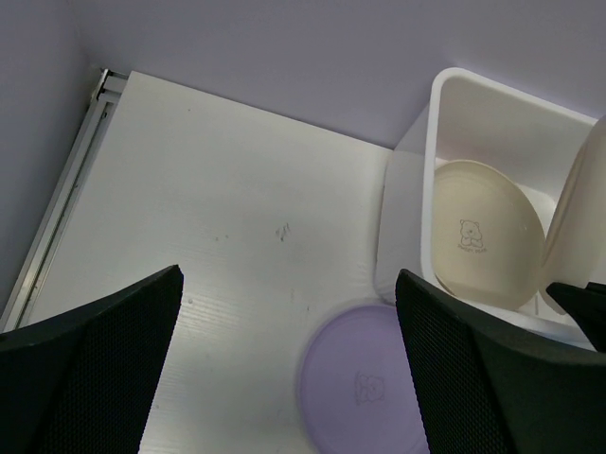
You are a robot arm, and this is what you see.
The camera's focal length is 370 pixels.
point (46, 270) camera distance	41.2 centimeters
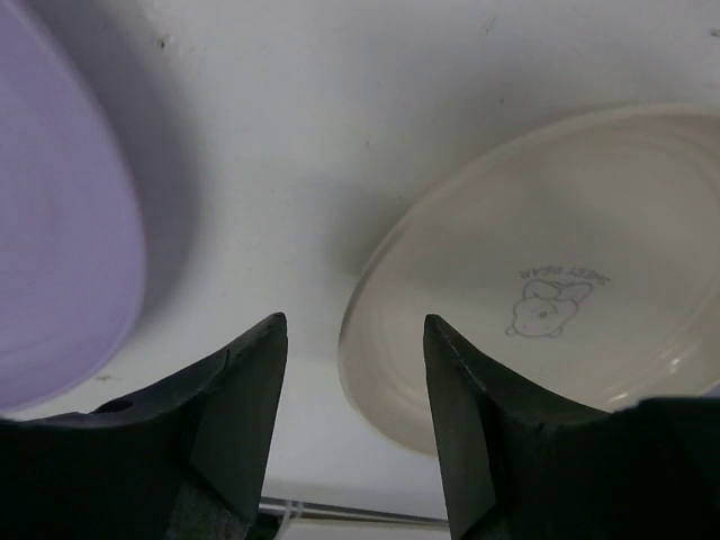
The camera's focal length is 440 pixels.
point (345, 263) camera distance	18.2 centimeters
